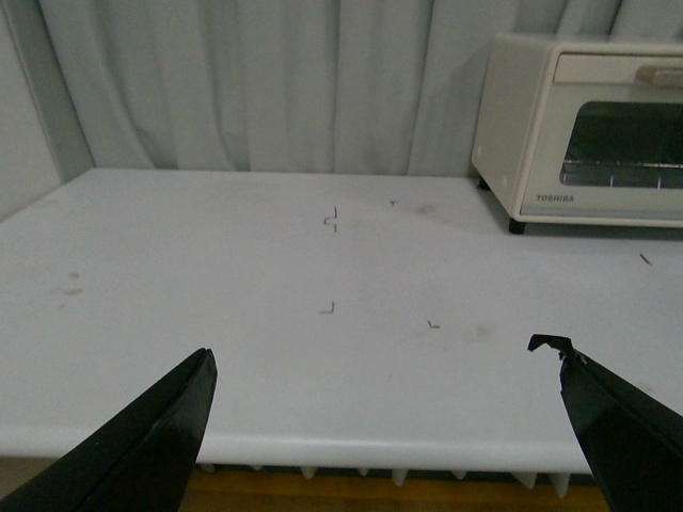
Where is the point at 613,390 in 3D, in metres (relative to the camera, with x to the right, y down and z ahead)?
(0.054, 0.025, 0.083)

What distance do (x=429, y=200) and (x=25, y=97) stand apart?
1.895 feet

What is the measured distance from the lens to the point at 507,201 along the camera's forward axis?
0.527 meters

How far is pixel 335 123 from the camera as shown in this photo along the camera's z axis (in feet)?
2.116

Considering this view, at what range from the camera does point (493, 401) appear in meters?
0.322

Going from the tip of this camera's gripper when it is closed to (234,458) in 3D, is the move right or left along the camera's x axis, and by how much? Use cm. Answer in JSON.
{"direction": "left", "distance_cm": 8.3}

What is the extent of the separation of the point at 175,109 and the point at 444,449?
59.6cm

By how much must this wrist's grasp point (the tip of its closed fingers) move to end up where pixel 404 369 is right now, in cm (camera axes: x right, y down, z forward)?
(4.3, 6.6, 24.6)

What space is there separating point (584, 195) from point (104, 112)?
0.684 metres

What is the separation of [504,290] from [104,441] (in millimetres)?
429

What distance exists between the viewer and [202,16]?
22.48 inches

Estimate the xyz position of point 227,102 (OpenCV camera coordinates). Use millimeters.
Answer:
(-169, -238, 635)

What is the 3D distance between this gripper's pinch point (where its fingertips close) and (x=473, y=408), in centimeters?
24.9

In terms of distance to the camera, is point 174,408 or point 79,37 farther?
point 79,37

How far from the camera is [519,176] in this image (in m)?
0.494

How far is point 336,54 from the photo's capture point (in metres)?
0.596

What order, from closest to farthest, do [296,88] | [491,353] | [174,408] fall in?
[174,408]
[491,353]
[296,88]

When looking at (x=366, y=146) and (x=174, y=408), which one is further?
(x=366, y=146)

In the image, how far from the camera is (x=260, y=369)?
0.345 m

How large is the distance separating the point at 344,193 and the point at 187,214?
0.233m

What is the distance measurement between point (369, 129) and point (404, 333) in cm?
37.4

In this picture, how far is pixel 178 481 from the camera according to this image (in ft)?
0.277

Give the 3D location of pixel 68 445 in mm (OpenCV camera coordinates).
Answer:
(-185, 125, 287)

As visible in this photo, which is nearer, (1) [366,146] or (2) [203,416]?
(2) [203,416]

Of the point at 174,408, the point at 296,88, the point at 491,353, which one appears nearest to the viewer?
the point at 174,408

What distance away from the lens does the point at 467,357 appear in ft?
1.184

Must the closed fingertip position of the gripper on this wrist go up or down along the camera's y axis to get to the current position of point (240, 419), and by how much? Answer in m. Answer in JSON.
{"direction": "down", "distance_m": 0.092}
